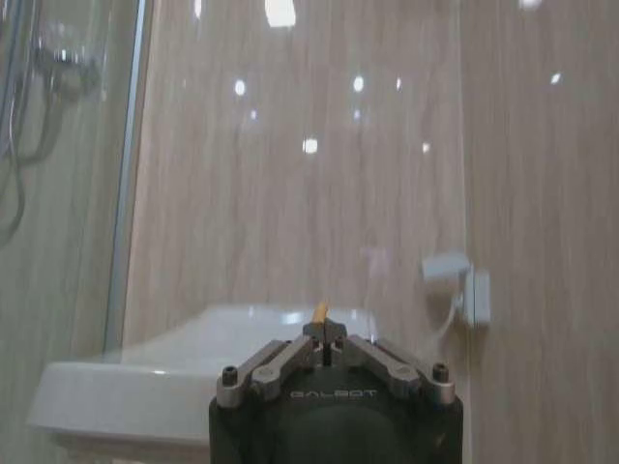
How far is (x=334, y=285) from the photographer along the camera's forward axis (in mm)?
863

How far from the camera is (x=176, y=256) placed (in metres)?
0.899

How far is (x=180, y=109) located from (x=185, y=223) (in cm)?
27.8

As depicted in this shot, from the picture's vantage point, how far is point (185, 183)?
93.5 centimetres

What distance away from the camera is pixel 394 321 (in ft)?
2.738

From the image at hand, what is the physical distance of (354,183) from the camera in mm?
900

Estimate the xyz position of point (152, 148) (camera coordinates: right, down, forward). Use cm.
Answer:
(-49.1, -20.5, 96.4)

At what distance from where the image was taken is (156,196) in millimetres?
937

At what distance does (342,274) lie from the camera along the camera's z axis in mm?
866

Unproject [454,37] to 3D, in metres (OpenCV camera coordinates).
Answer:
(0.425, -0.448, 0.933)

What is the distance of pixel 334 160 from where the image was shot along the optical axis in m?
0.911

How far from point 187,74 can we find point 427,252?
834 millimetres

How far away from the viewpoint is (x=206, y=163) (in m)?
0.938

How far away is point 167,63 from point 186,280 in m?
0.534

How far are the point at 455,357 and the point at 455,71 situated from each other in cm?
61.0

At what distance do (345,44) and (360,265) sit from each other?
507 mm

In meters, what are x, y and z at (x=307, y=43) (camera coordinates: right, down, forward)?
(-0.015, -0.446, 0.966)

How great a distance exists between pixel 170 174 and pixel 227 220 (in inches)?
8.51
